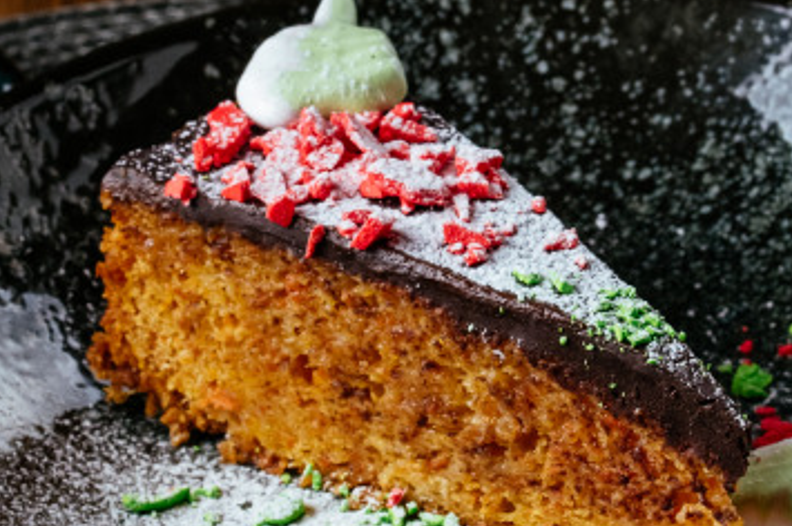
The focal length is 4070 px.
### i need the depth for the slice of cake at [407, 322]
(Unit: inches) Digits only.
31.4

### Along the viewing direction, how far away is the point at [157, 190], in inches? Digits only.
31.9

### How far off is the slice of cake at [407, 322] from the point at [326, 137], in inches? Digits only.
1.7

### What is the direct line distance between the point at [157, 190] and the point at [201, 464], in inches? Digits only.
2.2

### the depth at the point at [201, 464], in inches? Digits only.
31.4

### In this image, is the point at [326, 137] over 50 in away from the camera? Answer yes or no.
No.

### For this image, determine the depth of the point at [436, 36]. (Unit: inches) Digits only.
33.8

